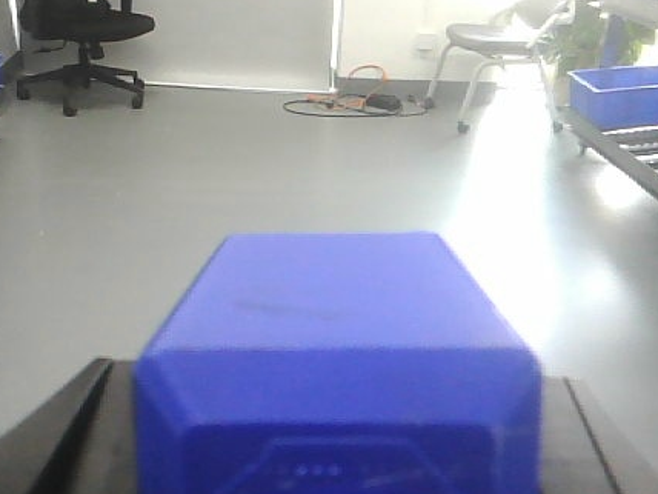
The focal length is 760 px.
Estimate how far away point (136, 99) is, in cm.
357.6
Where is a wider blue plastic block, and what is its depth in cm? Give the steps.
Pixel: (338, 394)
Edge pixels: (139, 447), (537, 447)
Apparent size = 537 - 139 = 398 px
Real size ≈ 4.1 cm
Depth = focal length × real size / apparent size = 760 × 4.1 / 398 = 7.8 cm
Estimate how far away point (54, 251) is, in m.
2.239
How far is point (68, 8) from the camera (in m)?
3.363
